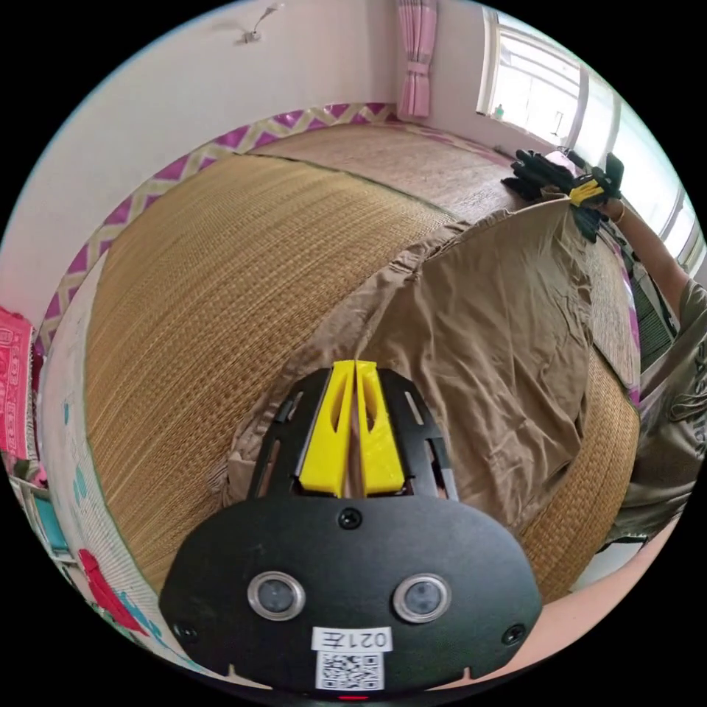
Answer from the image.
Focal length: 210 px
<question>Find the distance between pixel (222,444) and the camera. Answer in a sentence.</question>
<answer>From the lens, pixel (222,444) is about 250 mm away.</answer>
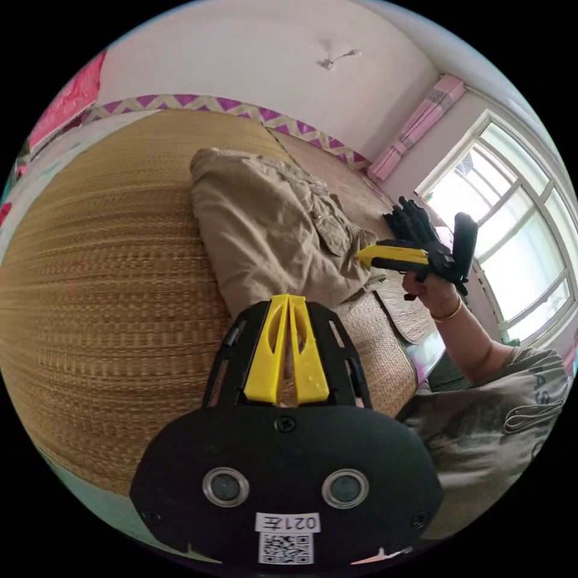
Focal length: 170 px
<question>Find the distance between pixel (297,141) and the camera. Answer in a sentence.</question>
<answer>From the lens, pixel (297,141) is about 1422 mm away.</answer>
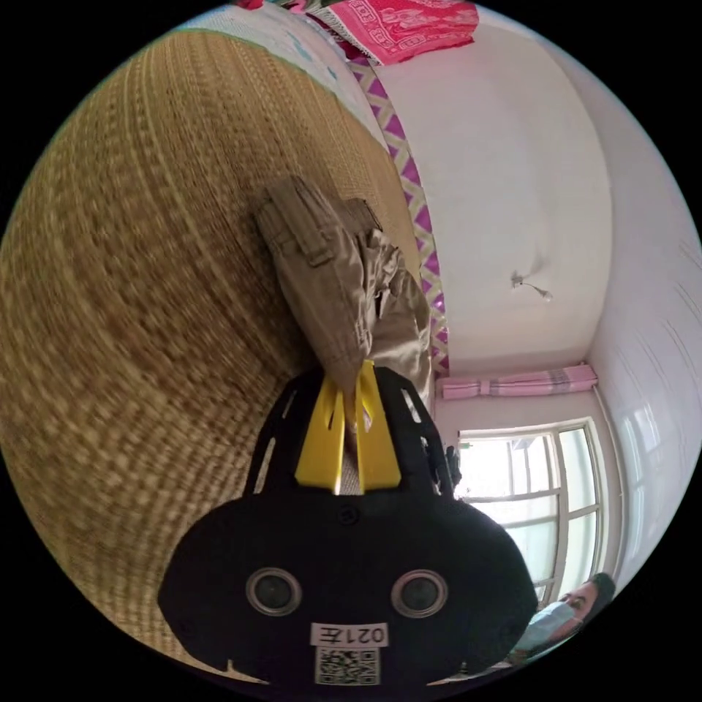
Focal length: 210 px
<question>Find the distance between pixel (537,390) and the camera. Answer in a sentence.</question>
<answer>From the lens, pixel (537,390) is about 2260 mm away.</answer>
